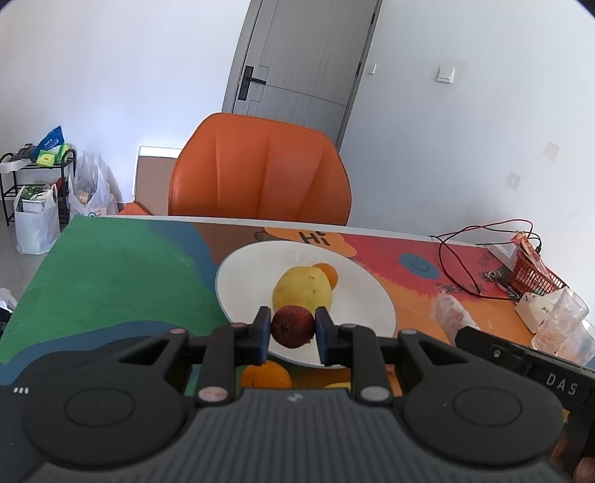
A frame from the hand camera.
Query: The point at column 141, row 53 and the point at column 516, row 143: which of them is farther from the lens?
Result: point at column 141, row 53
Query: distance camera the point at column 394, row 183
In millimeters, please. Digits only.
Result: 1382
Query: Measure the straight-line distance from the point at column 394, row 183 to the point at column 135, row 65. In millimeters, please. Digits only.
Result: 1696
Query: What's the 3D distance the point at column 153, row 101 to the point at column 105, row 79? In millimeters, please. Digits only.
Result: 387
Query: Of the point at column 153, row 101 and the point at column 518, row 311, is the latter farther from the camera? True or false?
Result: false
Query: The point at column 105, row 79: less than 900 mm from camera? True or false?
Result: false
Query: From this vantage point, how far off is the point at column 135, row 65? In millimeters, please. Digits only.
Result: 1198
